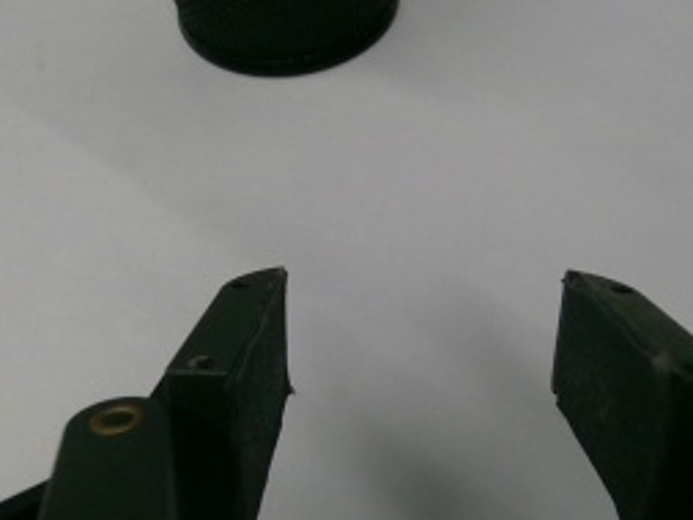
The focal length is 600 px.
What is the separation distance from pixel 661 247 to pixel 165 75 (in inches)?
6.75

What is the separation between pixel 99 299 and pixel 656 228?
0.518 feet

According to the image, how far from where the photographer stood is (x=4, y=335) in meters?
0.164

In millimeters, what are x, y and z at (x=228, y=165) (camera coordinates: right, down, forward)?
(-37, -30, 189)

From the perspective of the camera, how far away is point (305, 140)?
192 millimetres

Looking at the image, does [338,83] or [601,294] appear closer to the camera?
[601,294]

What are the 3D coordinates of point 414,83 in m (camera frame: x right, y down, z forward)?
(0.023, -0.060, 0.203)

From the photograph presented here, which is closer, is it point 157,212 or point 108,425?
point 108,425

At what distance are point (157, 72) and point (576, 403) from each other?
18.4 cm

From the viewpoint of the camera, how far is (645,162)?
0.179 m

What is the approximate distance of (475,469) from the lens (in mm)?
137

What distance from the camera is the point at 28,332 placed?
0.164 meters

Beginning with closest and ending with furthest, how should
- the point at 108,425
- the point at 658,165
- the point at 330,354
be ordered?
1. the point at 108,425
2. the point at 330,354
3. the point at 658,165

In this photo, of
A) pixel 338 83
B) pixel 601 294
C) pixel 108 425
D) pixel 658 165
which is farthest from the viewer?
pixel 338 83

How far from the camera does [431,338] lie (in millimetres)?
155

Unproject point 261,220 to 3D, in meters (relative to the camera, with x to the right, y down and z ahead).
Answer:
(-0.025, -0.012, 0.178)

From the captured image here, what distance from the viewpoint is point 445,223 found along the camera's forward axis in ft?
0.566

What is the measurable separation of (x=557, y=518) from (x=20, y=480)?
0.126 metres

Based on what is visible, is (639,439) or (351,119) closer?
(639,439)

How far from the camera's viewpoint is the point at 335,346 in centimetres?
15.5

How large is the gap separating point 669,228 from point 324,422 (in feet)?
0.363

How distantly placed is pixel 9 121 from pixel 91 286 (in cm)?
7.8

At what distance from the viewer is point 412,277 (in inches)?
6.46
